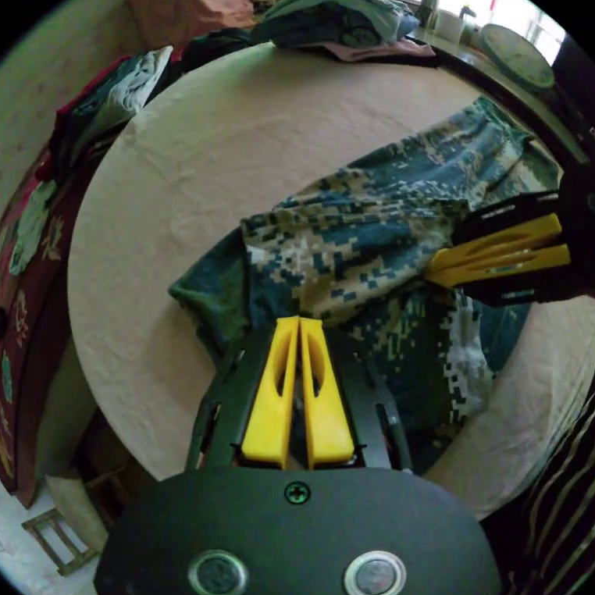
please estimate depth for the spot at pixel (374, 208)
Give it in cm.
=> It's about 20.3 cm away.
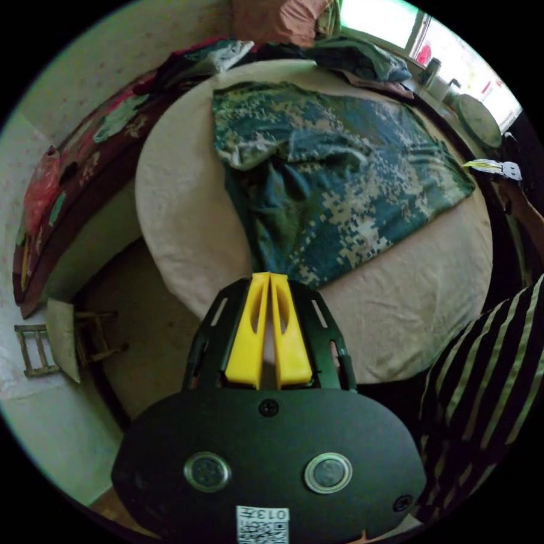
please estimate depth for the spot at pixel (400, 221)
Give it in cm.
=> It's about 23.6 cm away.
